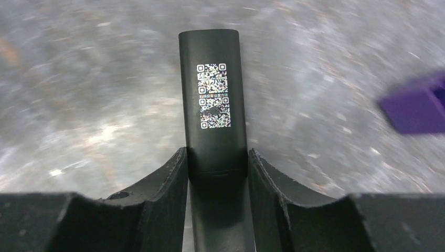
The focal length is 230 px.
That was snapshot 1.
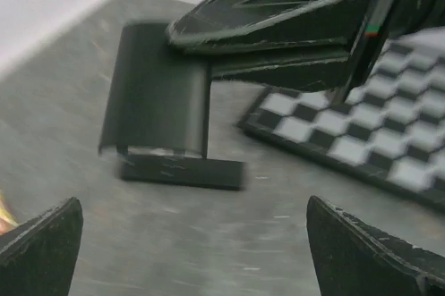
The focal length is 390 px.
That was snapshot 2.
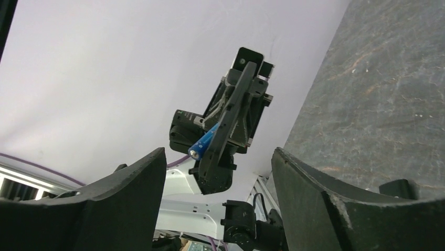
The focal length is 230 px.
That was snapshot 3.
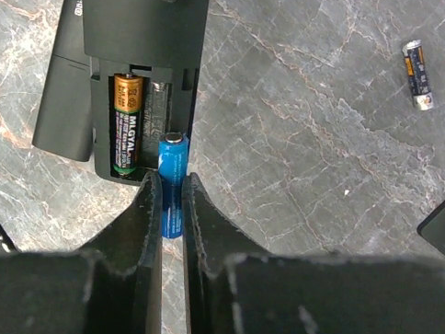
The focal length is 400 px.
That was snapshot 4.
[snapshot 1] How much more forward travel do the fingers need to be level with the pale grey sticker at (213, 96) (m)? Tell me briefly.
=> Around 0.023m forward.
